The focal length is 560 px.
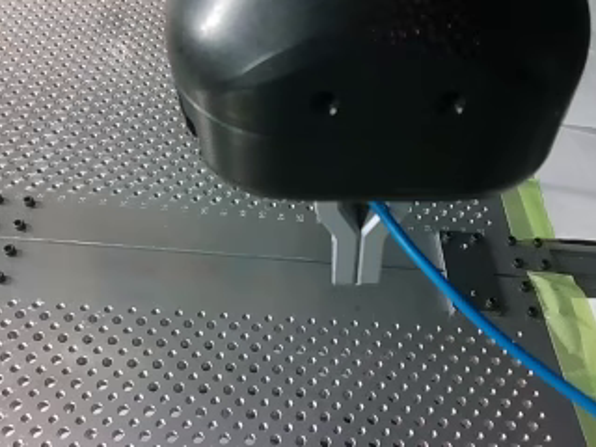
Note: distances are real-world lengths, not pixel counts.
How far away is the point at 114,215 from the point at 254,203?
0.460 ft

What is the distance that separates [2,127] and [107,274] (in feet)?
0.771

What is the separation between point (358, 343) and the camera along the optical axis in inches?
20.00

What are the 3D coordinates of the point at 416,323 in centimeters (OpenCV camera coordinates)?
(11.2, 9.4, 52.8)

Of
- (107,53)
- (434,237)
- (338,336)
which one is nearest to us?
(338,336)

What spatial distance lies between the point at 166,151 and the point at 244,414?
313 mm

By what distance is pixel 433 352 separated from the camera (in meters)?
0.510

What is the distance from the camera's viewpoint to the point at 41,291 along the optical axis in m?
0.505

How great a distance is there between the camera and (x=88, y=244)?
54.4 centimetres

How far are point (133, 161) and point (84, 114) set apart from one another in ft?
0.311

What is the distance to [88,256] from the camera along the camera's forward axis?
0.535m

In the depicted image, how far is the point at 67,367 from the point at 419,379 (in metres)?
0.296

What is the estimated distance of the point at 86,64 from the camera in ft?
2.356

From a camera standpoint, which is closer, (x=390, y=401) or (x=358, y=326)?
(x=390, y=401)

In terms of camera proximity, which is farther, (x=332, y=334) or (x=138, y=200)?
(x=138, y=200)

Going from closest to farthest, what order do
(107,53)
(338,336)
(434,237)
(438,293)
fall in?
(338,336), (438,293), (434,237), (107,53)

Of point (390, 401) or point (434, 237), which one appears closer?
point (390, 401)

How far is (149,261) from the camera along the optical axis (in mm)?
539

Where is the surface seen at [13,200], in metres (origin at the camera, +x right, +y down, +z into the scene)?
(-0.278, -0.023, 0.568)

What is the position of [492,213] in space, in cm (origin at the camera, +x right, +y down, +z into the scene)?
(22.0, -1.2, 63.4)

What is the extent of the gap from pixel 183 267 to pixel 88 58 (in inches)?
13.61

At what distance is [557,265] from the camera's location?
0.599 metres

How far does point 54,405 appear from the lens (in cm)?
44.2
